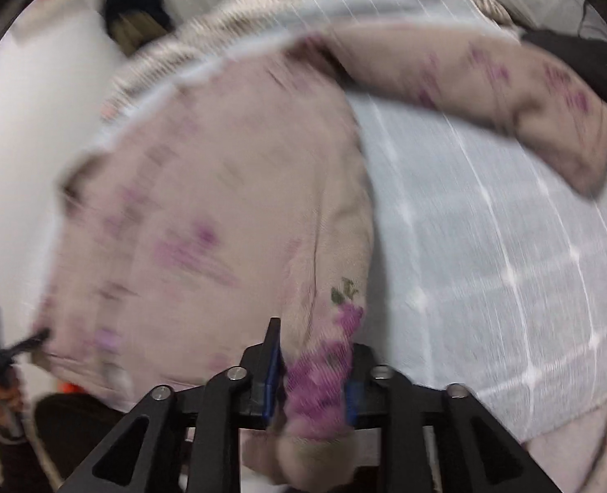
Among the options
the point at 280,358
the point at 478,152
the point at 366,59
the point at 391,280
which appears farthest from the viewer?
the point at 366,59

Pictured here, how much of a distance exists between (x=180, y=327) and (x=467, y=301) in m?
0.187

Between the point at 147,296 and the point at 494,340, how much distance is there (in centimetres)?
25.0

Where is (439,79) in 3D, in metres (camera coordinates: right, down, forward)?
(0.121, -0.152, 0.168)

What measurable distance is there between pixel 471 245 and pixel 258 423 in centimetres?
15.1

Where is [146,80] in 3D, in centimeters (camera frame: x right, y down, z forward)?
(-67.6, -72.3, 75.7)

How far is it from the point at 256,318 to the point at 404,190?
0.134m

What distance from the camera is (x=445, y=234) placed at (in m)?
0.145

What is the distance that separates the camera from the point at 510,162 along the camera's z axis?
0.496 ft

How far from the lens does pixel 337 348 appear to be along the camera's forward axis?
0.083 m

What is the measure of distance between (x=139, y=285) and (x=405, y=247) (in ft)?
0.716

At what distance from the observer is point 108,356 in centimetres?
15.8

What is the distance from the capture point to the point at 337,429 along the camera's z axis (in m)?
0.068

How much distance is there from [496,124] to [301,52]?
0.249m

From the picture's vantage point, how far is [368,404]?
0.065 meters

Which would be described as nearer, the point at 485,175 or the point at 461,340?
the point at 461,340

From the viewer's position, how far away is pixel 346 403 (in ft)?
0.222

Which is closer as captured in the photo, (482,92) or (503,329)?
(503,329)

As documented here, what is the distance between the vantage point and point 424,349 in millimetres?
118

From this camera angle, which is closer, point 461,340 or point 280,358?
point 280,358

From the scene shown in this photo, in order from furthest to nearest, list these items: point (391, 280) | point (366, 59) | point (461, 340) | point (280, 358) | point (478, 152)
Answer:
point (366, 59) → point (478, 152) → point (391, 280) → point (461, 340) → point (280, 358)

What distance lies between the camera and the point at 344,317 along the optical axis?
3.59 inches

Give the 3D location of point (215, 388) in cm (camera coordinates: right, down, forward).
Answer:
(-2.7, 4.3, 6.6)
